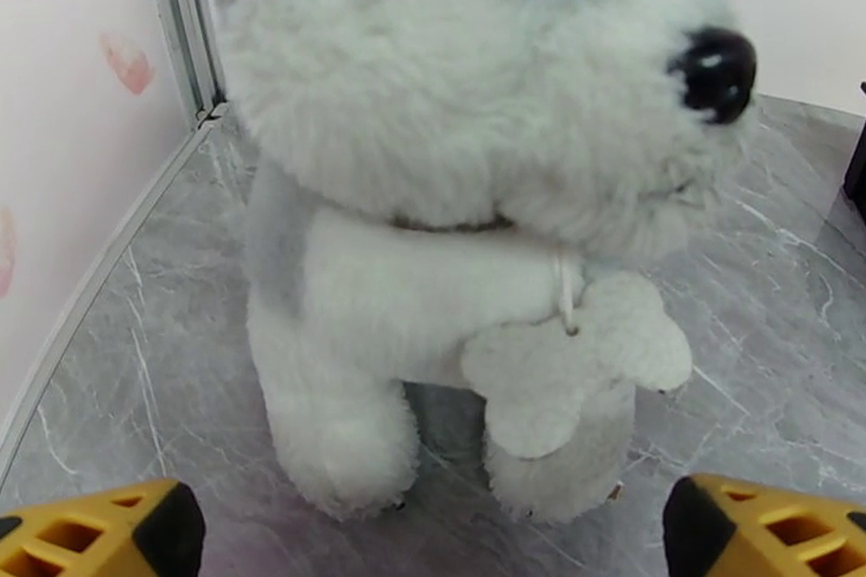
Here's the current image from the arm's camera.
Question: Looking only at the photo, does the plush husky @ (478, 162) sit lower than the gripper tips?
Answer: no

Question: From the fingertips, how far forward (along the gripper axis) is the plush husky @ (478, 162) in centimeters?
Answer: approximately 2.4 centimetres

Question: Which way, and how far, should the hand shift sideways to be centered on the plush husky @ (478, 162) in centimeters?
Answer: right by 0.4 centimetres

